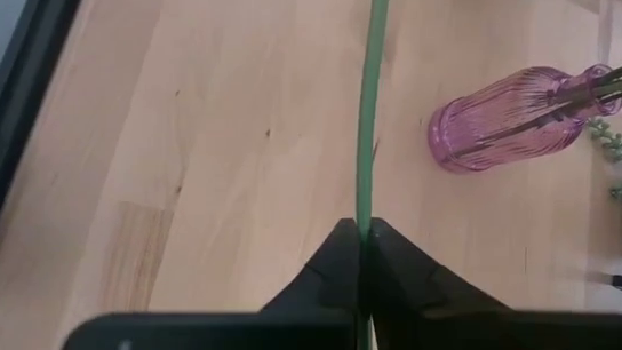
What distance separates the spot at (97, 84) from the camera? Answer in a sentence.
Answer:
The distance from the camera to the spot at (97, 84) is 9.6 in.
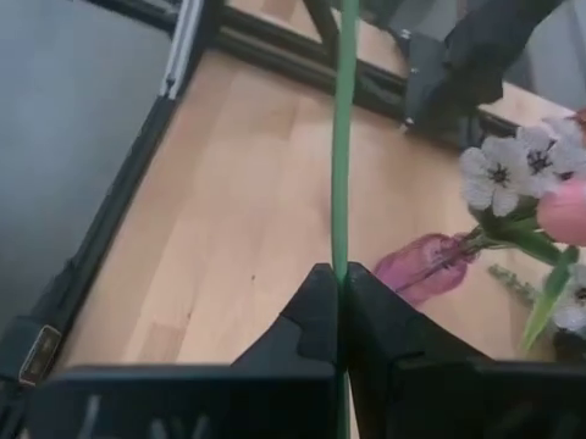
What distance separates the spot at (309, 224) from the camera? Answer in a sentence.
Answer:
The distance from the camera to the spot at (309, 224) is 18.3 in.
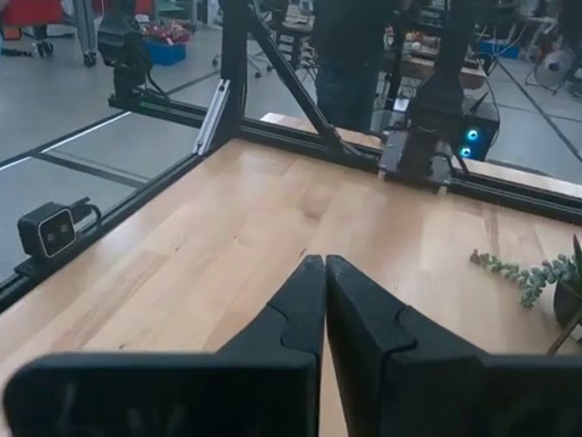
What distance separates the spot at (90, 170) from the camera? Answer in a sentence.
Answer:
The distance from the camera to the spot at (90, 170) is 84.4 in.
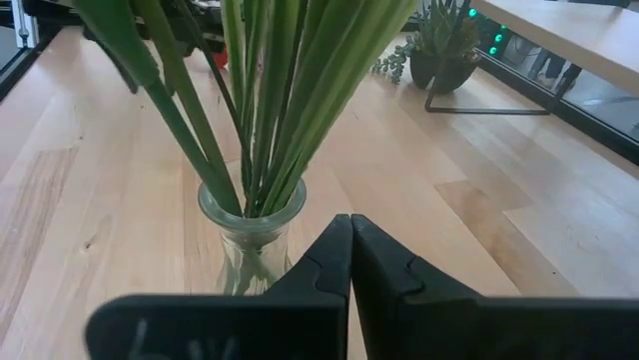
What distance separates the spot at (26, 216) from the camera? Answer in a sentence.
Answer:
The distance from the camera to the spot at (26, 216) is 9.5 in.
